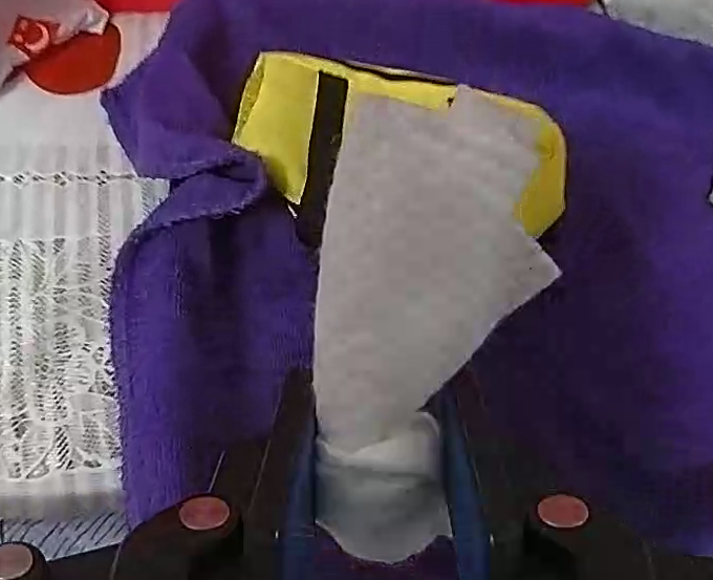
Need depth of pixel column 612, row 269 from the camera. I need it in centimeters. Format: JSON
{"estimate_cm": 23.1}

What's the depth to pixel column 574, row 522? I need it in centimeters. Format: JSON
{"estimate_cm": 7.7}

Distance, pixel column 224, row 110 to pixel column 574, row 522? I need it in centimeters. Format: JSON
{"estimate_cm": 15.8}

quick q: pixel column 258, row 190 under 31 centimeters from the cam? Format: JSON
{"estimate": true}

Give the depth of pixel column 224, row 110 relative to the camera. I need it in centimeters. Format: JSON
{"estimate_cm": 19.0}

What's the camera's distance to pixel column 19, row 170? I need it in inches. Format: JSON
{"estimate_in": 8.0}

